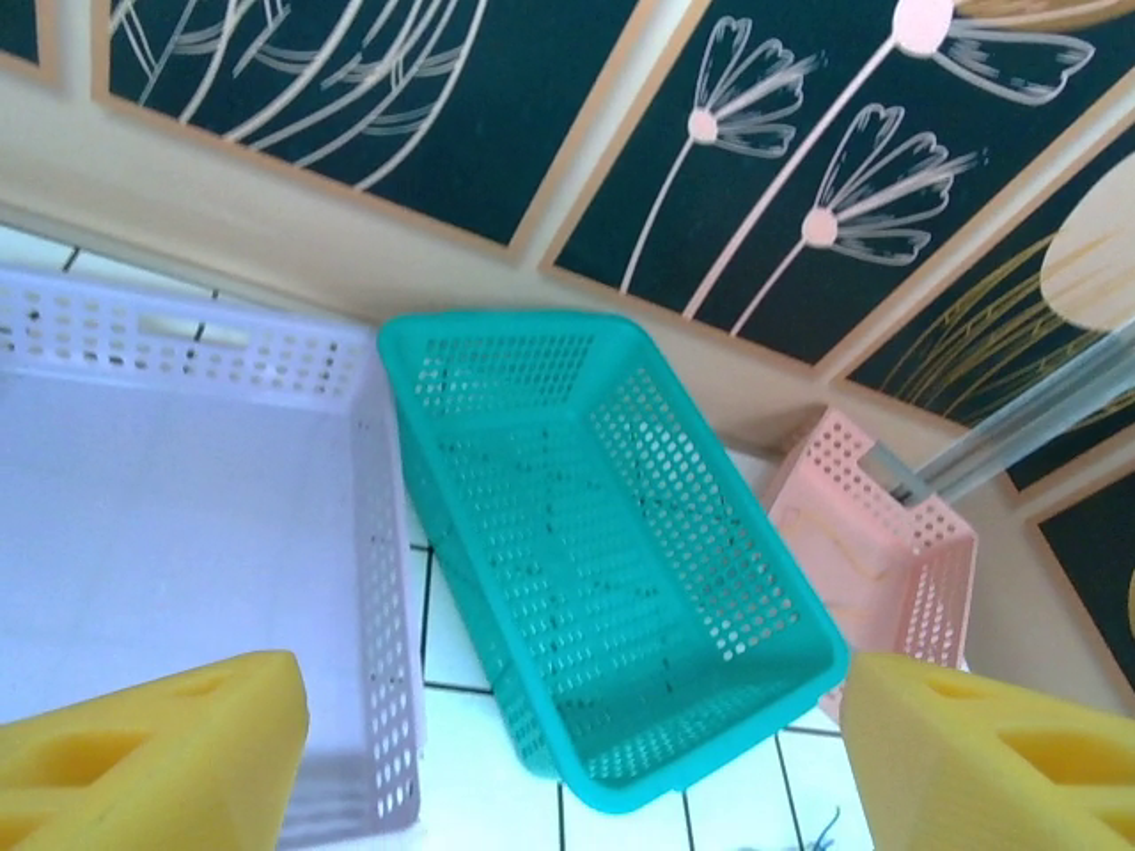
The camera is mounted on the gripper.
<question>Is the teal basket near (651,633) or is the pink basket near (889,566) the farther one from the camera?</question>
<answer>I'd go with the pink basket.</answer>
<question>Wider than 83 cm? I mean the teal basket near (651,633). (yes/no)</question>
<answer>No</answer>
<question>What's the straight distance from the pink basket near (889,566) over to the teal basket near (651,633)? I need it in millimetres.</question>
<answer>roughly 353 mm</answer>
